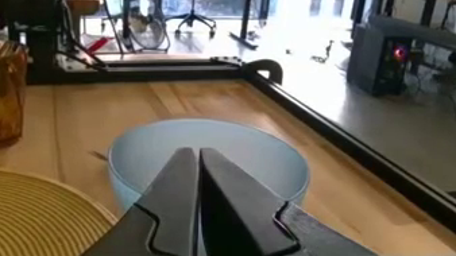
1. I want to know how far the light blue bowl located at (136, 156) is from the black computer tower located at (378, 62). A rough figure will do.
125 in
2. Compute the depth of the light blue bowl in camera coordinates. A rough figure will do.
17 in
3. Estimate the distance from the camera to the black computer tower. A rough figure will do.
124 in
